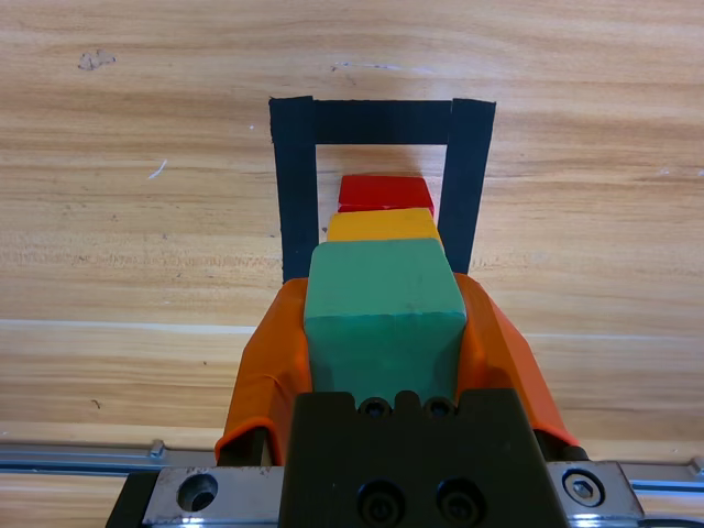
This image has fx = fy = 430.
<question>The green cube at (382, 319) and the tape at (294, 187): distance, in cm?</question>
<answer>approx 12.6 cm</answer>
<question>Is it the surface at (211, 356) or the surface at (90, 228) that's farther from the camera?</question>
<answer>I'd go with the surface at (211, 356).</answer>
<question>Is the green cube at (382, 319) set back farther from the camera than the tape at (294, 187)?</question>
<answer>No.</answer>
<question>Please report the distance between the lens and the red cube at (385, 193). (in cm)</question>
<answer>Roughly 19.7 cm.</answer>
<question>Which is farther away in this picture, the surface at (505, 94) or the surface at (23, 350)?</question>
<answer>The surface at (23, 350) is more distant.</answer>
<question>Which of the two, the surface at (87, 264) or the surface at (330, 238), is further from the camera?</question>
<answer>The surface at (87, 264), by depth.</answer>
